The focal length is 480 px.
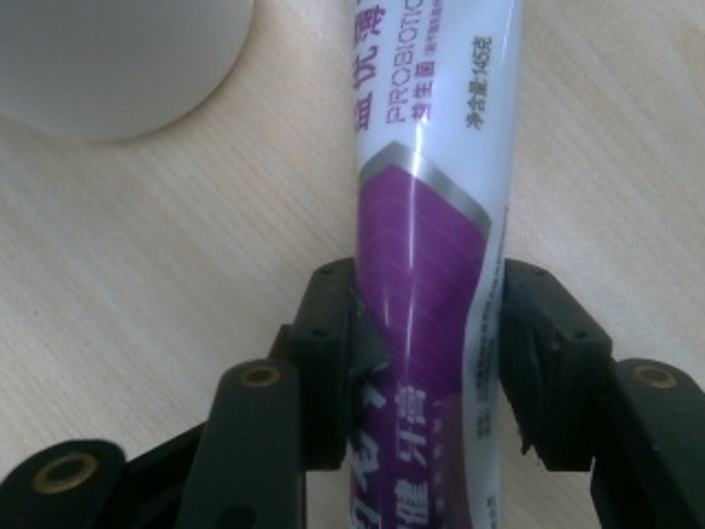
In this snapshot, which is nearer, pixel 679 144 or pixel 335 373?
pixel 335 373

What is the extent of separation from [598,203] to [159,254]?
0.343ft

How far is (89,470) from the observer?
5.6cm

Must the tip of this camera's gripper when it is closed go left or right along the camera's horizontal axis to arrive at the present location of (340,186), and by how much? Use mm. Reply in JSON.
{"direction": "left", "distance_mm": 19}

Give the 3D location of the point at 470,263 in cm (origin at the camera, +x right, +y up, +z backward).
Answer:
(1.8, 0.0, -7.3)

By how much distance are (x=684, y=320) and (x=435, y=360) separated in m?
0.074

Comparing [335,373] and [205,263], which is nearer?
[335,373]

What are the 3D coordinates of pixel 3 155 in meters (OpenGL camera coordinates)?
(-0.084, 0.026, -0.120)

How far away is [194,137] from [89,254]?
3.7cm

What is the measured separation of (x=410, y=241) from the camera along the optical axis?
7.3 centimetres

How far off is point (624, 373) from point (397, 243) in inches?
1.45

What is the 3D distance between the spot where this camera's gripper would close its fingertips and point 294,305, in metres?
0.030

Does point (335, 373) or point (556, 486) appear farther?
point (556, 486)

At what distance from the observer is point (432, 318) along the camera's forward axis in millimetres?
72

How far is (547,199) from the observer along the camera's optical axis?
0.363ft

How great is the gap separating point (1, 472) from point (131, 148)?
0.269 ft

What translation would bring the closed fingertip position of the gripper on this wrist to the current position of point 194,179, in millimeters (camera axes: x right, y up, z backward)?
(-53, 27, -5)

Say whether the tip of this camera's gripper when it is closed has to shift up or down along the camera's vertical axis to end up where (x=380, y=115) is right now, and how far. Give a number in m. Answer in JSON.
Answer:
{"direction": "up", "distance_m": 0.029}

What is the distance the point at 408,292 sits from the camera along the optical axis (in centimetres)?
7.2

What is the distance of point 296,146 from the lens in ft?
0.378

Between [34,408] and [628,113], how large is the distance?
15.8 centimetres

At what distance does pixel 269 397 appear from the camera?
6.2cm

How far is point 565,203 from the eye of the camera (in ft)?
0.362

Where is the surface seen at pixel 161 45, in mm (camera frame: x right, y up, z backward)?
(-34, 40, -88)

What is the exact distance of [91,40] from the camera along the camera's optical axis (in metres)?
0.076
